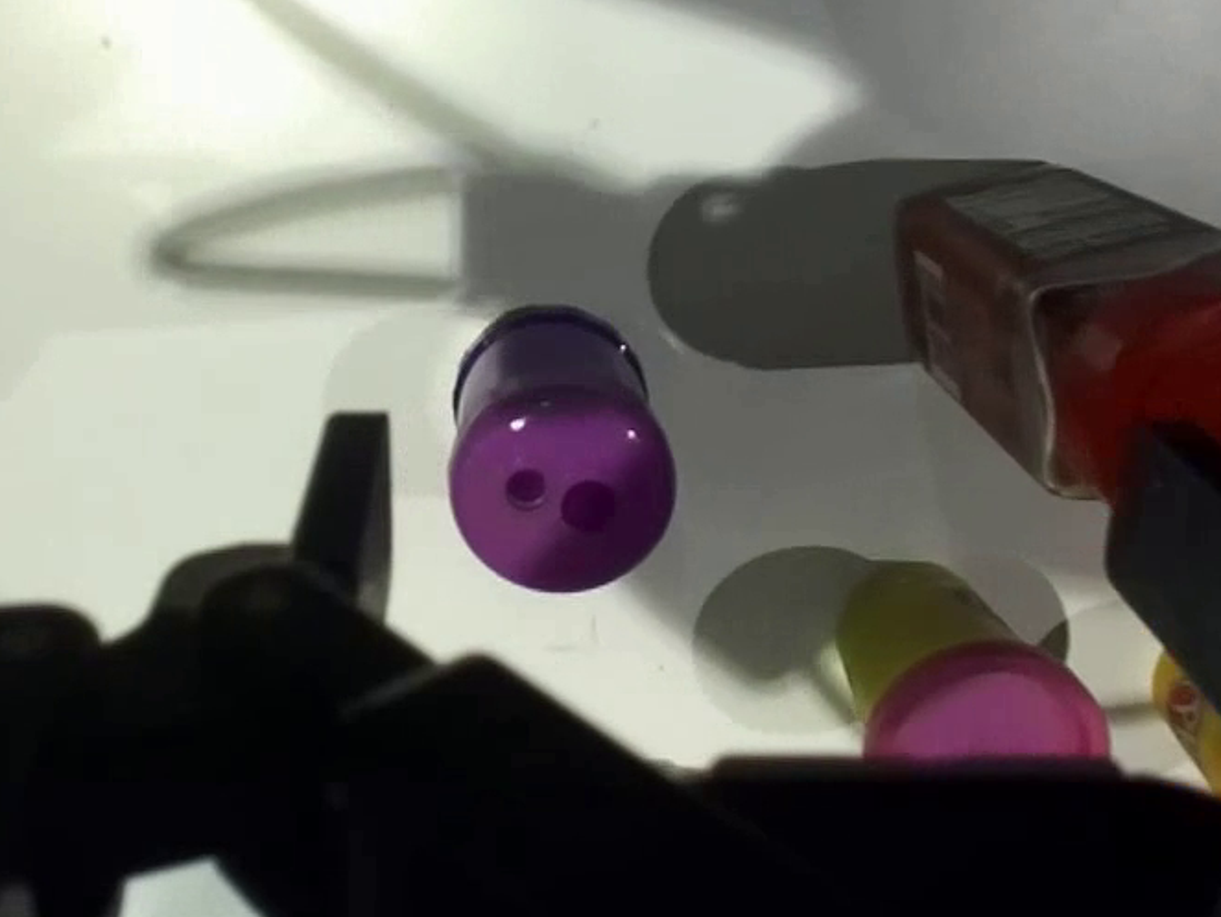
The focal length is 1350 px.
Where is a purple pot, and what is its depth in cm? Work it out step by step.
Pixel: (557, 467)
Edge pixels: (450, 449), (670, 449)
Span in the image = 670 - 450 = 220 px
Actual span ≈ 4.1 cm
Depth = focal length * actual span / span in the image = 1350 * 4.1 / 220 = 25.2 cm
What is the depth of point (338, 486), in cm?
13.4
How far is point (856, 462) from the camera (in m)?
0.326
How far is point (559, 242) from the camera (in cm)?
31.2
